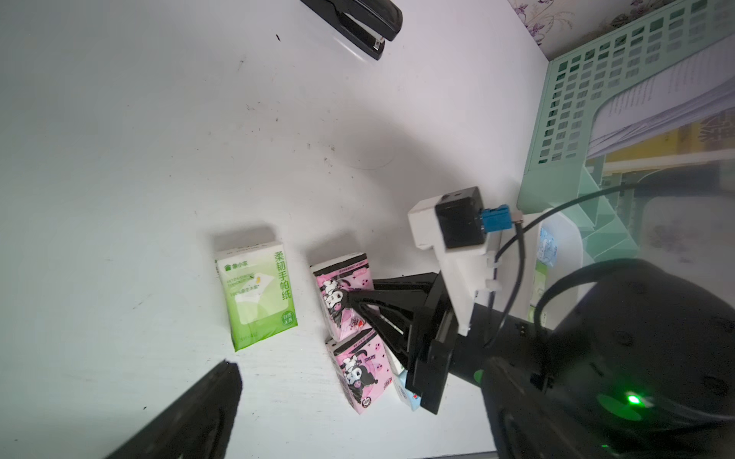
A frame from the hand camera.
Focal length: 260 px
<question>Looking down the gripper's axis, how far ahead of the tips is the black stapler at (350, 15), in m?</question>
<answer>0.264 m</answer>
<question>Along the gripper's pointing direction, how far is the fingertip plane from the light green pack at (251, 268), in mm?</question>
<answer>111 mm</answer>
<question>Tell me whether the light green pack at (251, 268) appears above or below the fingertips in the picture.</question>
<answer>above</answer>
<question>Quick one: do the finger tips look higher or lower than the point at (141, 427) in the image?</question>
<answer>higher</answer>
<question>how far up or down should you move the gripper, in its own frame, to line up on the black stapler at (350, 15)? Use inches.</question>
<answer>5.9 in up</answer>
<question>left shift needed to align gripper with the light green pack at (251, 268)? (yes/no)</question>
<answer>yes</answer>
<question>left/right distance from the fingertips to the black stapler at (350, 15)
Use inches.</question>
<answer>0.5 in left</answer>
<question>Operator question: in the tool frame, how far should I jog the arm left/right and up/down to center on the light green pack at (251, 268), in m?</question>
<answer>0.091 m left; 0.036 m down</answer>
